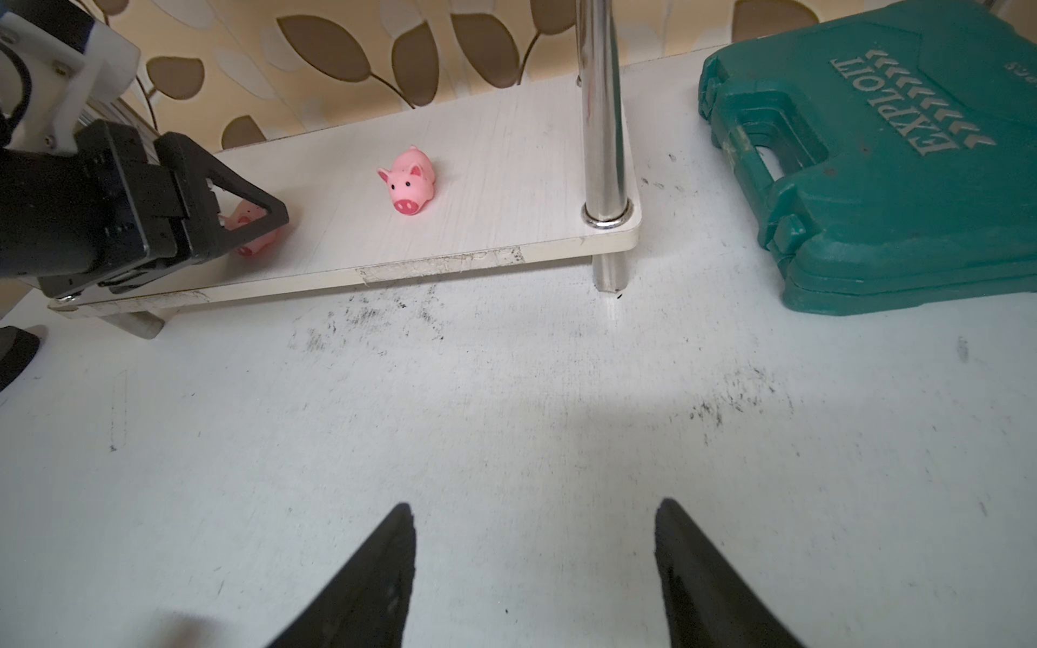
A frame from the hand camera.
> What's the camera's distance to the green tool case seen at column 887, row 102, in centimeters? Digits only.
23.1
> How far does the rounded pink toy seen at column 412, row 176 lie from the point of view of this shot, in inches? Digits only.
10.6
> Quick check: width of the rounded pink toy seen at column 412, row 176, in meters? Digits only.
0.038
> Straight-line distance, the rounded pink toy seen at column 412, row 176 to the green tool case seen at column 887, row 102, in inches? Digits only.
12.5
